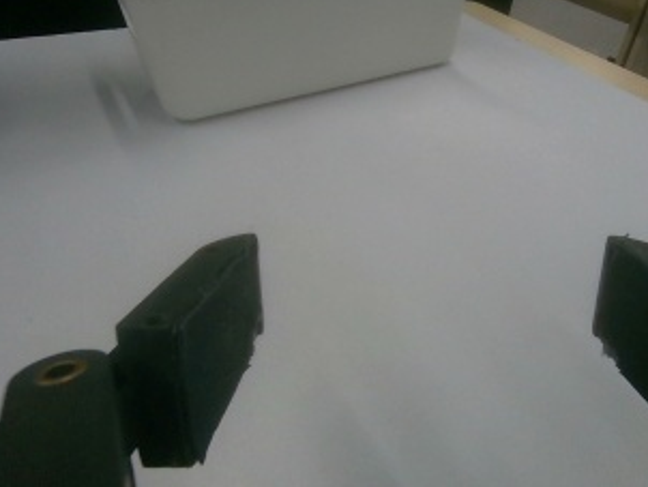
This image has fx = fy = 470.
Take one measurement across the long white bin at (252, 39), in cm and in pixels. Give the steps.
Real span ≈ 25.4 cm
Edge pixels: (138, 46), (451, 46)
Span in the image = 451 - 138 = 313 px
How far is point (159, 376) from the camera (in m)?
0.065
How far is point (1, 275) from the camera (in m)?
0.230
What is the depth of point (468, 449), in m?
0.178
